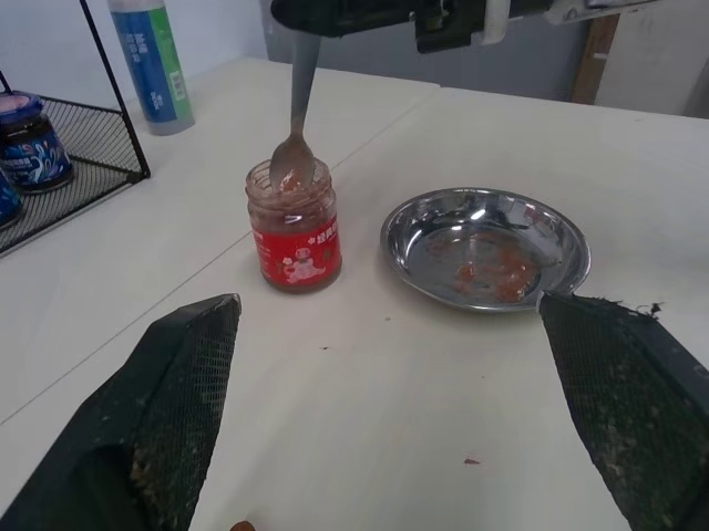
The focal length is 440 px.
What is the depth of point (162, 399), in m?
0.063
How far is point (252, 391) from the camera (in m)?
0.245
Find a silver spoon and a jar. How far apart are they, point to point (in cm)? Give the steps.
Silver spoon: at (291, 172), depth: about 27.0 cm
Jar: at (294, 224), depth: about 27.1 cm
Difference in the image plane: about 3.2 cm
Depth difference = 27.1 - 27.0 = 0.1 cm
Total distance = sqrt(difference in the image plane^2 + depth difference^2) = sqrt(3.2^2 + 0.1^2) = 3.2 cm
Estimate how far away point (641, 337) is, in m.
0.069
